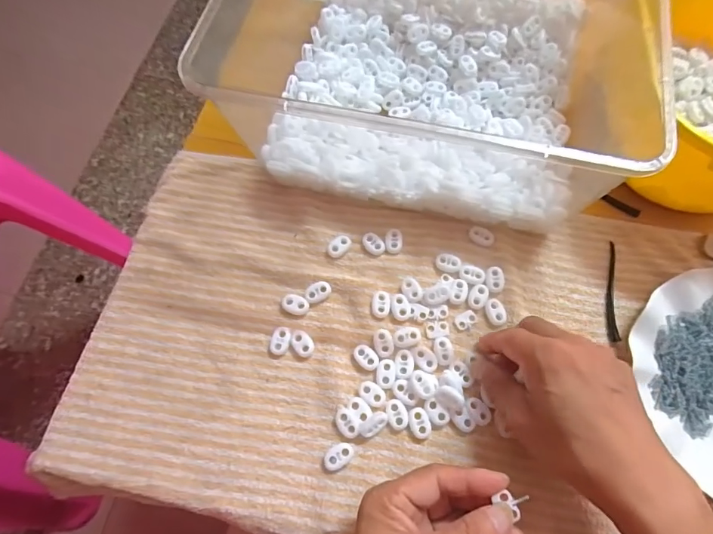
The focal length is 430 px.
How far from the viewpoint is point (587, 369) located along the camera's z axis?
0.25 metres

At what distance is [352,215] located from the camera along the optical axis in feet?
1.27

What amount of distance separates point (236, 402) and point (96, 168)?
3.082 ft

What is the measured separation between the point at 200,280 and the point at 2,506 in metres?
0.64

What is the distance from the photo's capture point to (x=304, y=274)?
36.9 centimetres

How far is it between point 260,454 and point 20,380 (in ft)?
2.68

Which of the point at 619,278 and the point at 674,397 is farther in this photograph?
the point at 619,278

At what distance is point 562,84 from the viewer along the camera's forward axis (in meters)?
0.40

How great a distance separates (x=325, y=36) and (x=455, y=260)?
258mm

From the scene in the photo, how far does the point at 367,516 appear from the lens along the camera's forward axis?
0.25m

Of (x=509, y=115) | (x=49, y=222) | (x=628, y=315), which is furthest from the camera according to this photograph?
(x=49, y=222)

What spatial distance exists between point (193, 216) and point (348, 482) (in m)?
0.26

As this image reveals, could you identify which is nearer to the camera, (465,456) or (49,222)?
(465,456)

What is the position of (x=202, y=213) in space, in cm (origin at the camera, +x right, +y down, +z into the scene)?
(-13.8, -4.9, 39.9)

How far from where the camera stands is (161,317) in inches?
14.49

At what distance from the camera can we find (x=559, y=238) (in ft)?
1.21

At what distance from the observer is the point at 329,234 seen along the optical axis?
38.1 cm

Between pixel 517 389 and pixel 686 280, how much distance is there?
18.1 centimetres

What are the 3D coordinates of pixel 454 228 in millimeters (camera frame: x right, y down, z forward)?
(88, -35, 374)

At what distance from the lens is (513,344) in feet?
0.91

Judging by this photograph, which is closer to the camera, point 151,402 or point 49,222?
point 151,402

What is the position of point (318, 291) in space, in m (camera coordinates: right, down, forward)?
(-0.031, 0.021, 0.359)

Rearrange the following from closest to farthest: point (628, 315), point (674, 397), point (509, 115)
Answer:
point (674, 397), point (628, 315), point (509, 115)
